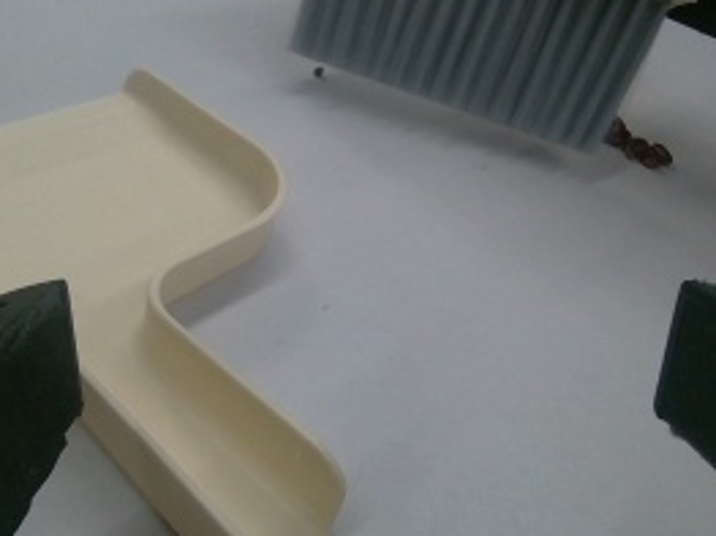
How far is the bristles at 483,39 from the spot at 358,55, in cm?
5.4 cm.
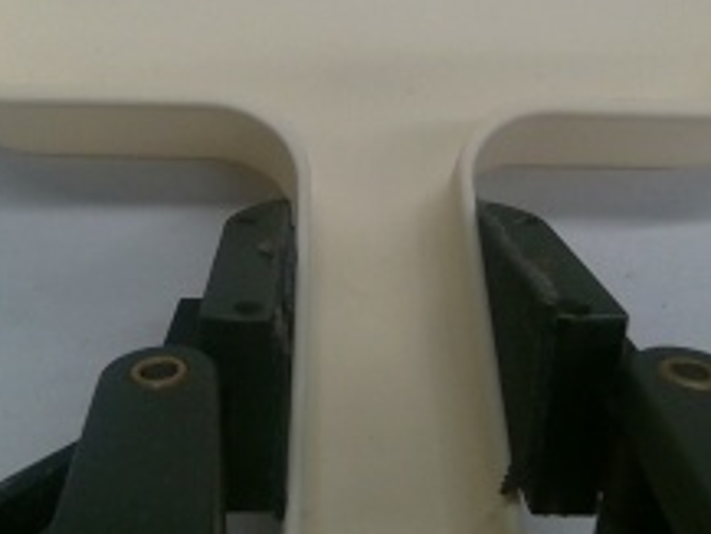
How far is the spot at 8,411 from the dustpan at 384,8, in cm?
9.6 cm.
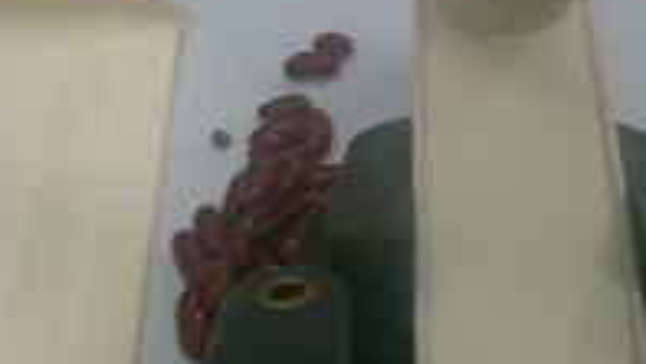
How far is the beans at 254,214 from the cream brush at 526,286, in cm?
11.6 cm.
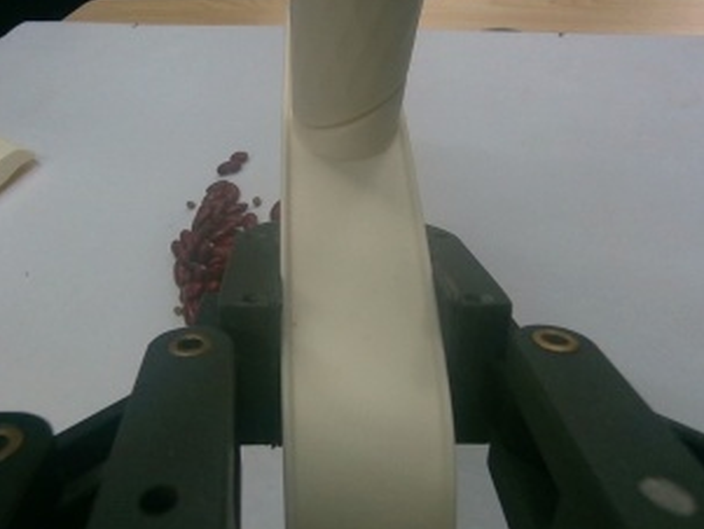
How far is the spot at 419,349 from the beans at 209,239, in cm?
21.4 cm.
